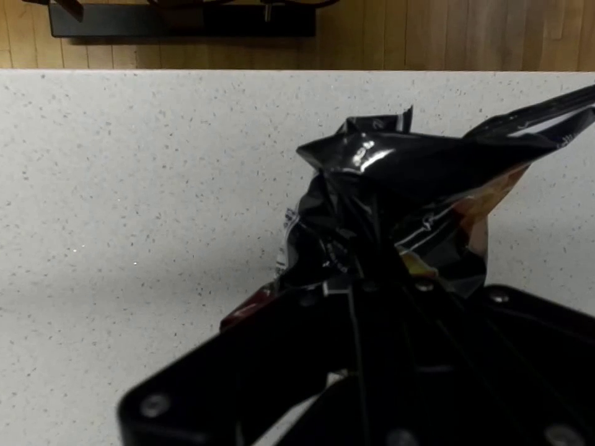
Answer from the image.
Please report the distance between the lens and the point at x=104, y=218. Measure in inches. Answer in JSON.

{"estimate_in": 13.8}

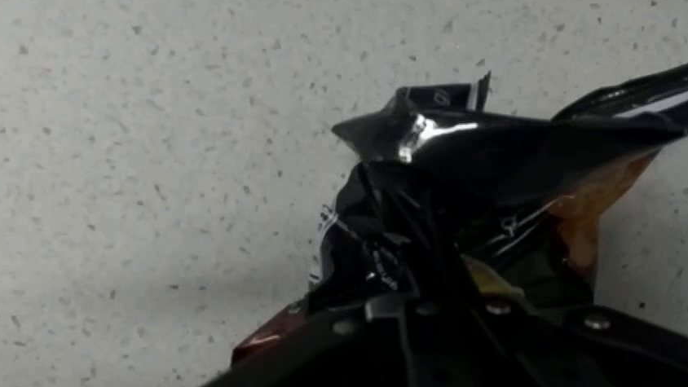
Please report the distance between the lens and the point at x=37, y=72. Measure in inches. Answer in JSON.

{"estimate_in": 7.3}

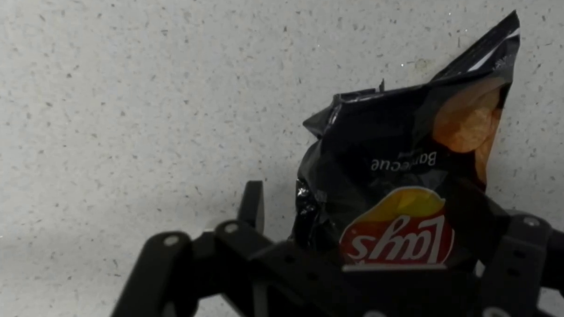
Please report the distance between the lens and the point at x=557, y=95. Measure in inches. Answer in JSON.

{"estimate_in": 7.9}

